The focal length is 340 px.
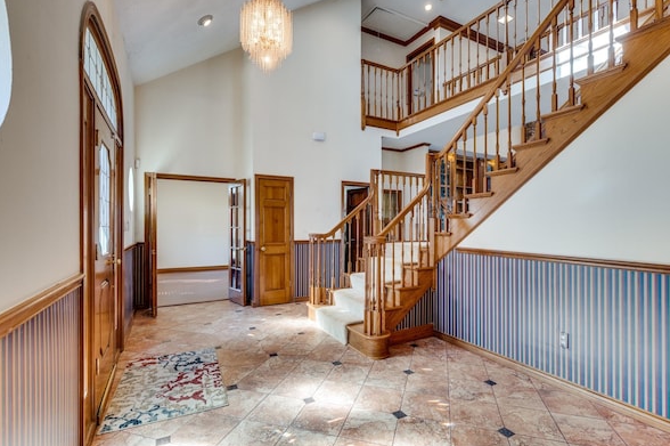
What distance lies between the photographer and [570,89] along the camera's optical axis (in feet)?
8.83

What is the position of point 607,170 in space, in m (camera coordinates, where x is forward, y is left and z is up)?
(2.47, -2.04, 0.39)

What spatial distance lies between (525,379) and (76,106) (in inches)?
150

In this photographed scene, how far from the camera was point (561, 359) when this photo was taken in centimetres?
276

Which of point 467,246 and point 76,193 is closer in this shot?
point 76,193

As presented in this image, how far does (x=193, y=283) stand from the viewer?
751 centimetres

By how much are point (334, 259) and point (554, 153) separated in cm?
400

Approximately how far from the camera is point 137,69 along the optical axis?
4822 mm

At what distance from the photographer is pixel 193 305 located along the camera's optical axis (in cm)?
562

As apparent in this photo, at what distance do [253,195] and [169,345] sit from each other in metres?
2.52

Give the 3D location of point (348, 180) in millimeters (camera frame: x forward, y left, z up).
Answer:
(6282, -250, 792)

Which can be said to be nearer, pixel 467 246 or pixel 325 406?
pixel 325 406

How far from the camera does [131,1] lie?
10.7ft

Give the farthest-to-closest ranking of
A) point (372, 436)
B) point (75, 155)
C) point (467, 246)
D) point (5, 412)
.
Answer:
point (467, 246) → point (372, 436) → point (75, 155) → point (5, 412)

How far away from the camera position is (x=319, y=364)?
3.27 meters

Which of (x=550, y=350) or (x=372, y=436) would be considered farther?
(x=550, y=350)

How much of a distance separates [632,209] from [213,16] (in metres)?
4.89

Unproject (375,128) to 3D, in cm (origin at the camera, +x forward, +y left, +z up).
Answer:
(657, -80, 186)

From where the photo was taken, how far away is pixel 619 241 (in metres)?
2.40

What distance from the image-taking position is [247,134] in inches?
223

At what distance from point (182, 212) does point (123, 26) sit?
18.8ft

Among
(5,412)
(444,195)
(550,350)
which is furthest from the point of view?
(444,195)

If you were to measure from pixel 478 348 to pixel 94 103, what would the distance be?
3.99 metres
